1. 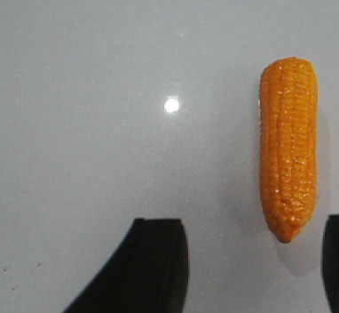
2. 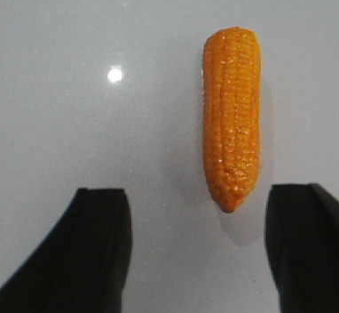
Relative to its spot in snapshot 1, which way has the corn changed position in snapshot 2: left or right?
left
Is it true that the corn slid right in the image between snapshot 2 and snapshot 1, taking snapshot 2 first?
yes
